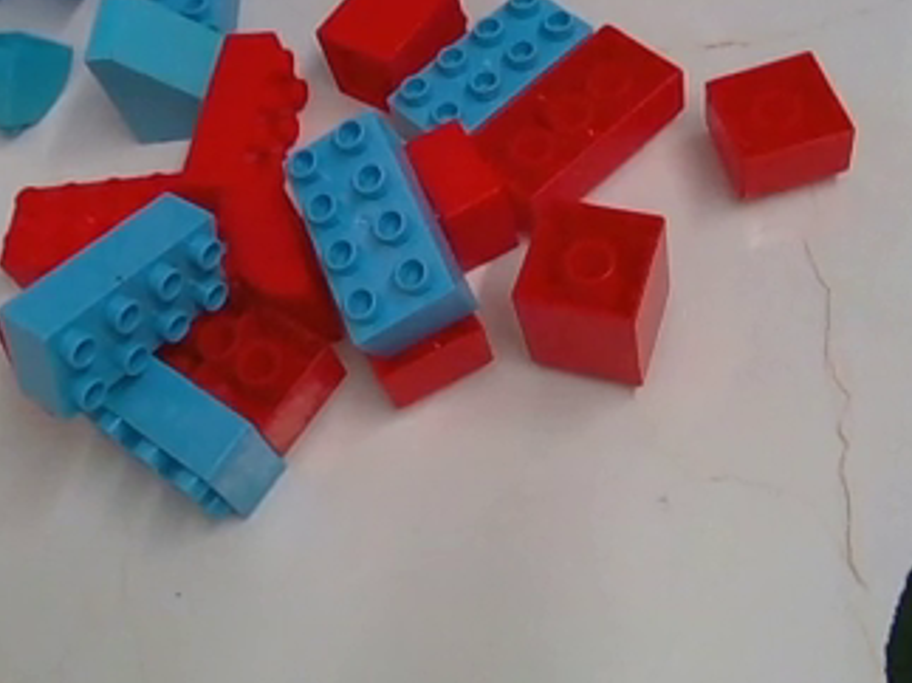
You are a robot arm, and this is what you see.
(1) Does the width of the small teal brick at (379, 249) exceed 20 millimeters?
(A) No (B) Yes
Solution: (B) Yes
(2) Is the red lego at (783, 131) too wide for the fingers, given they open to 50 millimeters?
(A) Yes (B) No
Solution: (B) No
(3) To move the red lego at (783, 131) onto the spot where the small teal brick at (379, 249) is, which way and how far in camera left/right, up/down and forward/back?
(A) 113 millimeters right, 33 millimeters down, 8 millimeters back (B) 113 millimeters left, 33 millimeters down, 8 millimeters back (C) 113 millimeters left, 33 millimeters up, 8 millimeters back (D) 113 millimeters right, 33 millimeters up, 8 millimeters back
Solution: (B) 113 millimeters left, 33 millimeters down, 8 millimeters back
